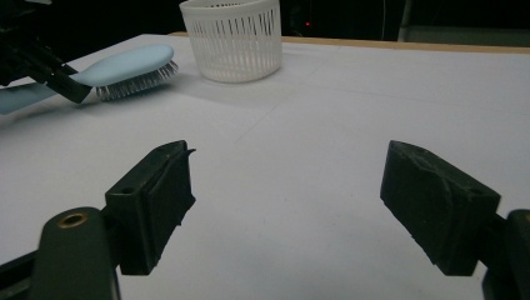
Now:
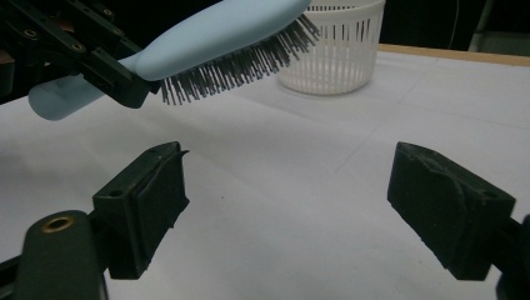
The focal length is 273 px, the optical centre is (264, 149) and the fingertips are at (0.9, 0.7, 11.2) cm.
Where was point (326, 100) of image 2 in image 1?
[240, 87]
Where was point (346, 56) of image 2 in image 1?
[257, 48]
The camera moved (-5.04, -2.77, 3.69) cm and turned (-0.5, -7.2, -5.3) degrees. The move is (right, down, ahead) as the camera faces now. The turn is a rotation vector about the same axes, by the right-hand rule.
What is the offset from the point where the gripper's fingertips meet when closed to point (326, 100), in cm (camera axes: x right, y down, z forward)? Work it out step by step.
In image 1: (240, 87)
Lens distortion: small
Corrected for the turn = (240, 87) rotated by (0.5, 7.2, 5.3) degrees = (280, 84)
Disparity in x = 280 - 326 = -46 px
Pixels from centre = 280 - 264 = 16 px
Depth = (focal length * move right - pixels from centre * move ahead) / disparity = (273 * (-5.04) - 16 * 3.69) / (-46) = (-1375.92 - 59.04) / (-46) = -1434.96 / (-46) = 31.2 cm
Right of the camera = (x - centre x) * depth / focal length = (326 - 264) * 31.2 / 273 = 7.1 cm
Down from the camera = (y - centre y) * depth / focal length = (100 - 149) * 31.2 / 273 = -5.6 cm
Offset = (right, down, depth) - fingertips = (7.1, -5.6, 31.2) - (0.9, 0.7, 11.2) = (6.2, -6.3, 20.0) cm
Between the fingers? no
